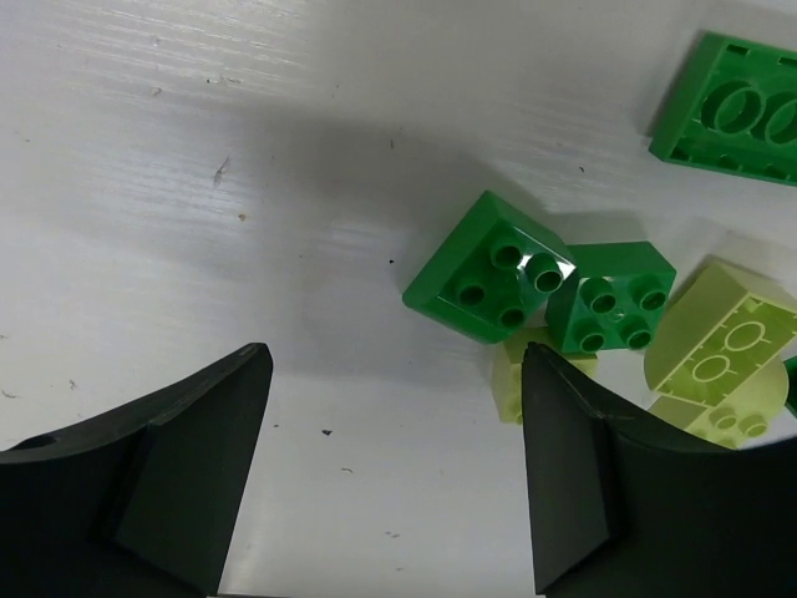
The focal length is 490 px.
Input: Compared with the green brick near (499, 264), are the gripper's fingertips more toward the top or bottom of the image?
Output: bottom
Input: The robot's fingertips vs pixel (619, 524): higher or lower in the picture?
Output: higher
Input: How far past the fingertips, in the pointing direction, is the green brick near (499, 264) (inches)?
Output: about 0.6 inches
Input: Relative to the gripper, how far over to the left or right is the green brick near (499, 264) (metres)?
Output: 0.035 metres right
